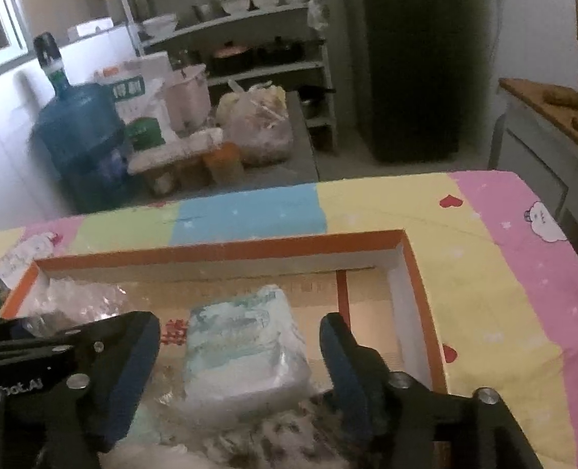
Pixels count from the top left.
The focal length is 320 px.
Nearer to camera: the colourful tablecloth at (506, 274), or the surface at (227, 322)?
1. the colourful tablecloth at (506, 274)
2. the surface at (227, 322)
2. the surface at (227, 322)
